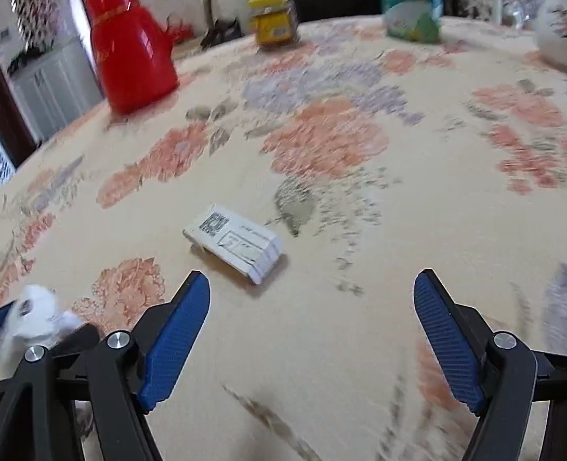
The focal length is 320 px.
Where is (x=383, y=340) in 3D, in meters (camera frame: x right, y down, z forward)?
(0.048, 0.056, 0.148)

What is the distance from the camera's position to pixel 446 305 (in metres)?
0.09

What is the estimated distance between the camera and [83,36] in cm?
285.2

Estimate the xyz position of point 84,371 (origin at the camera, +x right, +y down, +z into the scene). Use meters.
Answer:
(-0.056, 0.040, 0.070)

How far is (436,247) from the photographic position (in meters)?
0.18

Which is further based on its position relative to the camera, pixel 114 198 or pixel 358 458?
pixel 114 198

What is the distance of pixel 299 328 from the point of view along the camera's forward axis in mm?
164

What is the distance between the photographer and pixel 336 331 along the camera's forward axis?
15.8 cm

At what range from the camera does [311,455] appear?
0.12 meters

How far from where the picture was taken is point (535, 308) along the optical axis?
5.12 inches

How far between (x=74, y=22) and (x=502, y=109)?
3.58 m

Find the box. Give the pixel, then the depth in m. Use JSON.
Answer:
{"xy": [234, 241], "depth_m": 0.196}

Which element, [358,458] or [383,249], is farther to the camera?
[383,249]

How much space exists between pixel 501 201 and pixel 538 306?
0.277 feet

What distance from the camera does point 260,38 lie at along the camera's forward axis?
0.52 metres

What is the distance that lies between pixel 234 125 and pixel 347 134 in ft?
0.43

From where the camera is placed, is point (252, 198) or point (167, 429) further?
point (252, 198)

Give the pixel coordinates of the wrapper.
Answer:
(34, 318)

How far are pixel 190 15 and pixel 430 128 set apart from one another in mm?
3852
